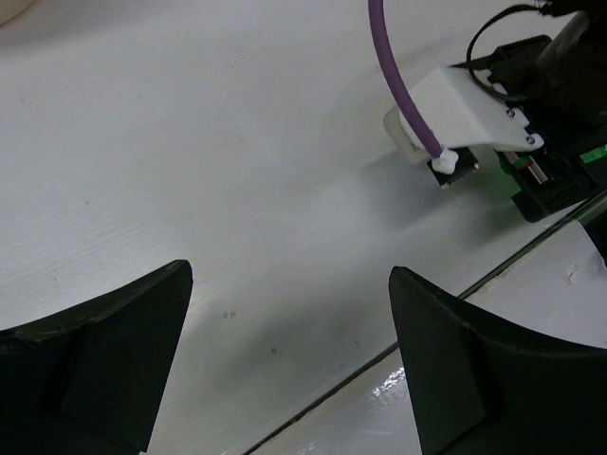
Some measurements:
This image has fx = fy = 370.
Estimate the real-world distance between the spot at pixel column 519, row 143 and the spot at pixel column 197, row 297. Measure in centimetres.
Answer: 22 cm
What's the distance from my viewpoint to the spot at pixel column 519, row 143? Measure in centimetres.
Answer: 21 cm
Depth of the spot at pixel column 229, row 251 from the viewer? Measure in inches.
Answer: 11 in
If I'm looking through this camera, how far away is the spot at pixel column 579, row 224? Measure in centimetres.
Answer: 34 cm
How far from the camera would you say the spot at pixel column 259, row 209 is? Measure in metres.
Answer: 0.28 m
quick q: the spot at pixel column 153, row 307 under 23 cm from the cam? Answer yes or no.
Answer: Yes
